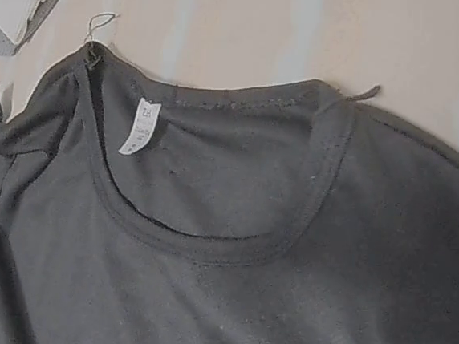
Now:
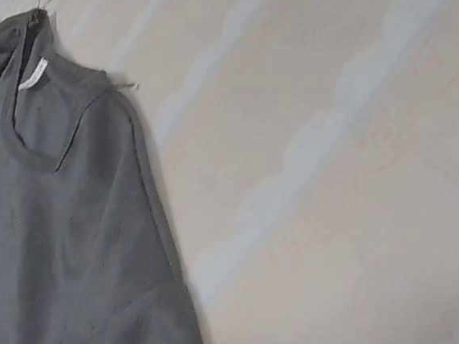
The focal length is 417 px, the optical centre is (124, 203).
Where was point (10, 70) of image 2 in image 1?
[77, 137]
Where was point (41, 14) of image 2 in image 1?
[98, 48]
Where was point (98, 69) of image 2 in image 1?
[277, 86]
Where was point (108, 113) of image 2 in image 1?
[377, 142]
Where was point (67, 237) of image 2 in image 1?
out of view
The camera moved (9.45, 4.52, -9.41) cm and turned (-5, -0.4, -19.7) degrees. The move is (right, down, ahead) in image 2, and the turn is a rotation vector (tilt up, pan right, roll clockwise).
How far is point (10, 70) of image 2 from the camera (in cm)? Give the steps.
Match in image 1: (77, 137)
Lens distortion: too large to triangulate
Depth ~ 35.9 cm
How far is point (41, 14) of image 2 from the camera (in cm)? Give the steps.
Match in image 1: (98, 48)
Lens distortion: too large to triangulate
Depth ~ 33.9 cm
